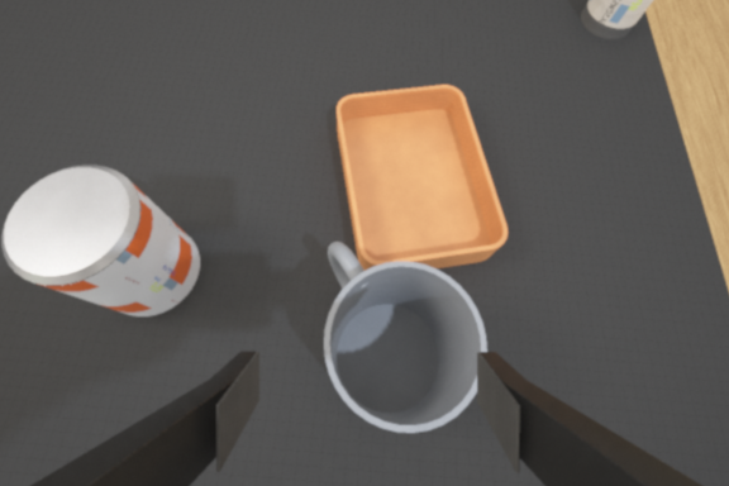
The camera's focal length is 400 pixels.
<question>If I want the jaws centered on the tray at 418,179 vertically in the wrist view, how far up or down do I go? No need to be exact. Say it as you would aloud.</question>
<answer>eight centimetres up</answer>
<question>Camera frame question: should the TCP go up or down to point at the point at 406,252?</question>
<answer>up</answer>
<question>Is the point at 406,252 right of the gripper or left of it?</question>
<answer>right</answer>
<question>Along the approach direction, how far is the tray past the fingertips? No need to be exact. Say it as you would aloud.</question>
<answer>twenty-four centimetres</answer>
